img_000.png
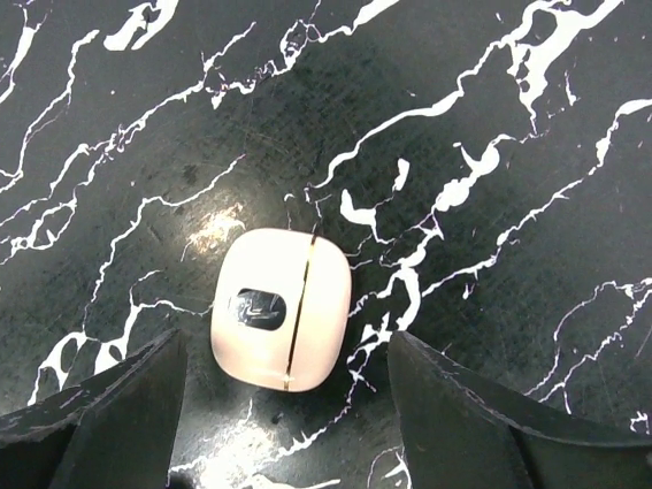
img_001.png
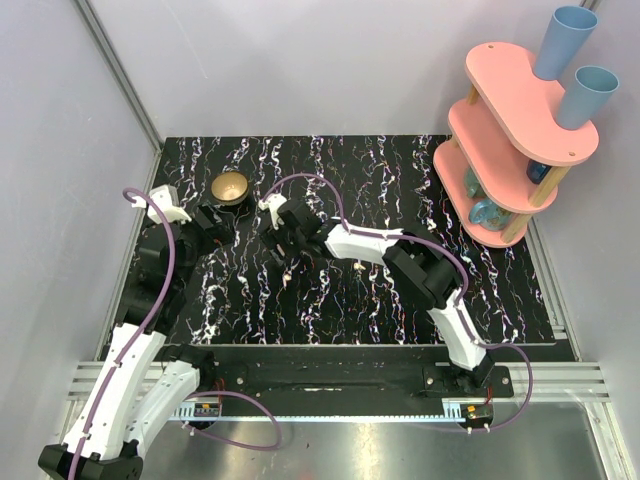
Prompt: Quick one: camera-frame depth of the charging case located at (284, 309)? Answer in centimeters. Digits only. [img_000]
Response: 14.7

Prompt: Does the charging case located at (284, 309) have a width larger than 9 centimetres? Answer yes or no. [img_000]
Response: no

